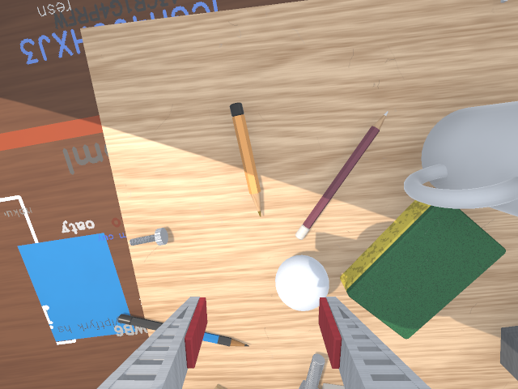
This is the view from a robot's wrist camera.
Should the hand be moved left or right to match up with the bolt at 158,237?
left
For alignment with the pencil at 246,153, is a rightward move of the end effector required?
no
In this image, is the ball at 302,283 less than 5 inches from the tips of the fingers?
yes
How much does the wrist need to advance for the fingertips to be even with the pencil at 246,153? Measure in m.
~0.114 meters
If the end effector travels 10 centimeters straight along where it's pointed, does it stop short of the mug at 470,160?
no
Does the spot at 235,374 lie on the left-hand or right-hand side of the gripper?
left
